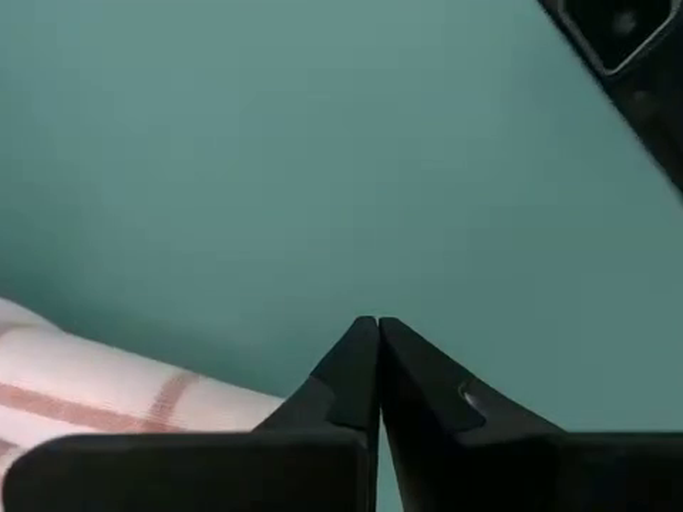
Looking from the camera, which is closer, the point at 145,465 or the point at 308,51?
the point at 145,465

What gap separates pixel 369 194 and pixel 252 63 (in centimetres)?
8.9

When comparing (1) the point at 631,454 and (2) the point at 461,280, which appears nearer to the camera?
(1) the point at 631,454

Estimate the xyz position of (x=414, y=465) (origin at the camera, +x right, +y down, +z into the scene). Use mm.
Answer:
(12, 34, 75)

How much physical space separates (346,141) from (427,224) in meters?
0.054

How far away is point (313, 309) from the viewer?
7.78 inches

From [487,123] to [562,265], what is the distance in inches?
2.86

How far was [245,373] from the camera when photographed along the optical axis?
0.633ft

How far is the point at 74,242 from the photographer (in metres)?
0.210

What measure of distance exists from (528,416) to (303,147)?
0.174 meters

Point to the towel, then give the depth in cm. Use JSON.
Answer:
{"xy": [3, 391], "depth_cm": 14.1}

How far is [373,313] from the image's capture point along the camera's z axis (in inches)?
7.73

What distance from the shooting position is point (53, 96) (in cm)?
22.8

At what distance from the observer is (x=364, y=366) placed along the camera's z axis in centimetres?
7.8

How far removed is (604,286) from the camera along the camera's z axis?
194mm

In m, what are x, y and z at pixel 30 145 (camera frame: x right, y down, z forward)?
(-0.153, -0.054, 0.222)

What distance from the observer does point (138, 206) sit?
0.697ft
